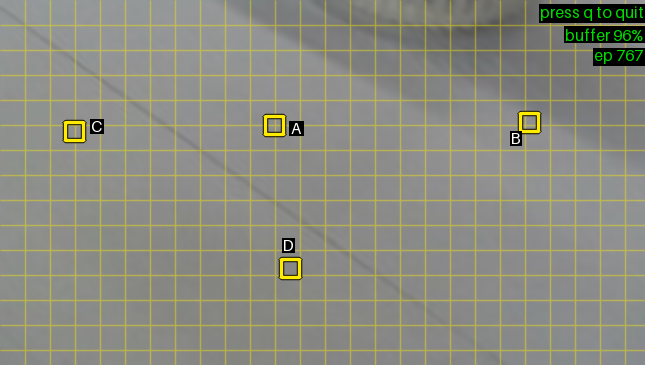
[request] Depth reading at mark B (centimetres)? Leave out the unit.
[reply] 26.0
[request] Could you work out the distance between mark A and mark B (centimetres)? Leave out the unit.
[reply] 9.2
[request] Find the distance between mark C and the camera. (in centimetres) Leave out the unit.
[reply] 25.3
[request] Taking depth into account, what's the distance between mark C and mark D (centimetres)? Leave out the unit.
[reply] 9.9
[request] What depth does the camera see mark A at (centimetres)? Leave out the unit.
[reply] 25.6
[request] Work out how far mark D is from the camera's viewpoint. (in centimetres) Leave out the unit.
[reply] 22.5
